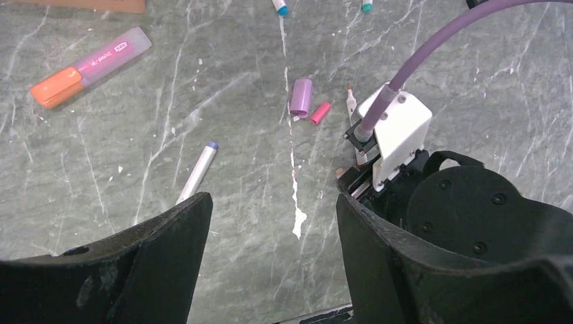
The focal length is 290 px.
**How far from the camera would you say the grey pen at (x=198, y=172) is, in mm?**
Its depth is about 322 millimetres.

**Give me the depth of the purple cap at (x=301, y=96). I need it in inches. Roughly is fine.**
14 inches from the camera.

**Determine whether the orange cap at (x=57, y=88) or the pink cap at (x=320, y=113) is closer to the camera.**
The orange cap is in front.

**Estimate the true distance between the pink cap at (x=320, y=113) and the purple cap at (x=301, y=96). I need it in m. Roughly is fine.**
Straight line: 0.03 metres.

